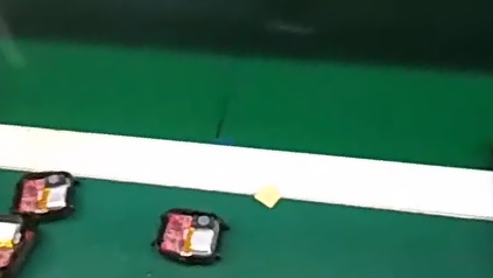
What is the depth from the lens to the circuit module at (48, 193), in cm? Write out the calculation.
Edges: (14, 197), (73, 196)
Real size across the line of sight: about 4.4 cm
Apparent size = sqrt((73 - 14)^2 + (197 - 196)^2) = 59 px
Focal length: about 660 px
Distance from the camera = focal length * real size / apparent size = 660 * 4.4 / 59 = 49.2 cm
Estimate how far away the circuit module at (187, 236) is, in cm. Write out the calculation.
Edges: (156, 236), (223, 236)
Real size across the line of sight: about 4.7 cm
Apparent size = 223 - 156 = 67 px
Distance from the camera = focal length * real size / apparent size = 660 * 4.7 / 67 = 46.3 cm
